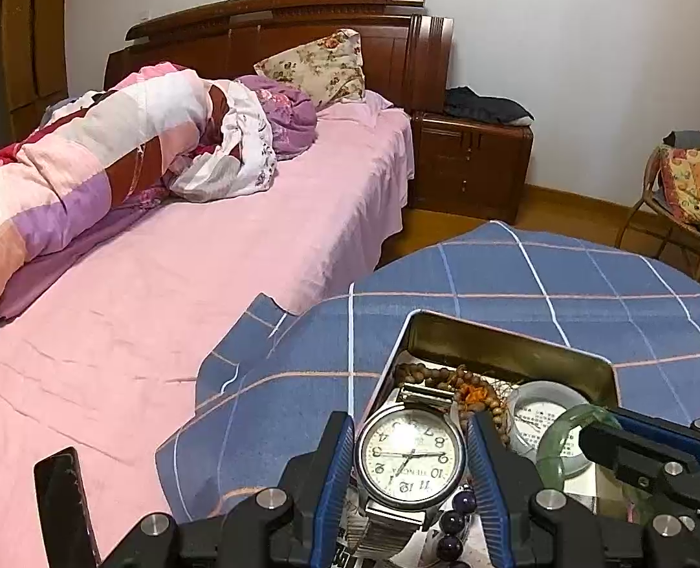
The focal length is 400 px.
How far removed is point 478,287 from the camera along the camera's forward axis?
1.164ft

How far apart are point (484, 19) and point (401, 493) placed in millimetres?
2125

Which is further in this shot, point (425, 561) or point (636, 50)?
point (636, 50)

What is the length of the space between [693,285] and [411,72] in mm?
1599

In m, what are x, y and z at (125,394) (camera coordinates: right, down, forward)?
(-0.291, 0.131, 0.436)

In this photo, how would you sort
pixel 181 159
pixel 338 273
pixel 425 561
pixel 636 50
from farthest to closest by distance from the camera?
pixel 636 50, pixel 181 159, pixel 338 273, pixel 425 561

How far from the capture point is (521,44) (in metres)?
1.611

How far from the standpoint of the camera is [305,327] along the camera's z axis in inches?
12.51

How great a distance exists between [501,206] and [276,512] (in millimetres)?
1846

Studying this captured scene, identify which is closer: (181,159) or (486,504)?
(486,504)

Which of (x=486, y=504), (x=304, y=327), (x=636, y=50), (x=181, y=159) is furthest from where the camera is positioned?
(x=636, y=50)

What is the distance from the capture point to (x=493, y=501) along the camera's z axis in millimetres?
72

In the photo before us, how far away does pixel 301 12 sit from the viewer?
5.365 ft

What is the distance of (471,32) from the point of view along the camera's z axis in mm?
1643

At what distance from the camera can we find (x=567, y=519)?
57 mm

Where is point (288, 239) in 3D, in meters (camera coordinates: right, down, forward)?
(-0.117, -0.084, 0.743)

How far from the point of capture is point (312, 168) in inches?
41.90

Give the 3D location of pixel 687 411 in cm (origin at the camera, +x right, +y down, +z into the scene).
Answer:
(27.7, 10.1, 22.9)

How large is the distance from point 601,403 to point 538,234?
261 mm

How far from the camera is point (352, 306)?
332 millimetres

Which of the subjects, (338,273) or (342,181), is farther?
(342,181)

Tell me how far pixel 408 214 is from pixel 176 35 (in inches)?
66.63

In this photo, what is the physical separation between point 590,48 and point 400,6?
3.199 feet
